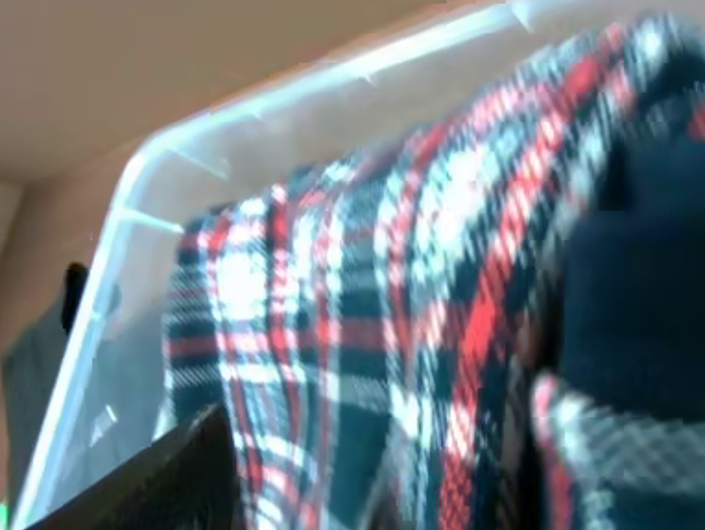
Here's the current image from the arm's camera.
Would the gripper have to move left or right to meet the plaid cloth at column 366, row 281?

left

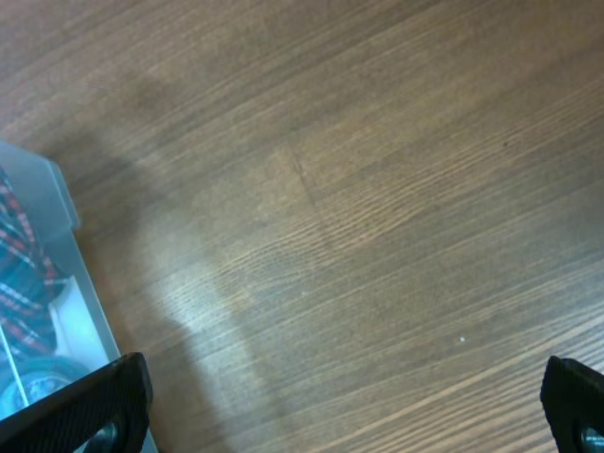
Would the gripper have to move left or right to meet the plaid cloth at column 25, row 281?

left

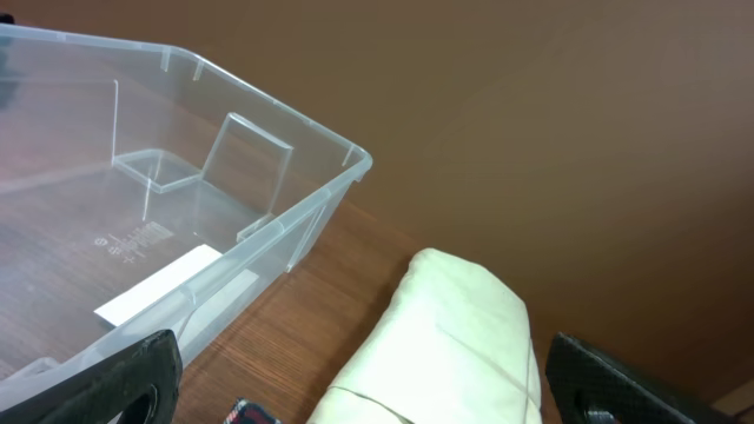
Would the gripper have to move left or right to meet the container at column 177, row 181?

left

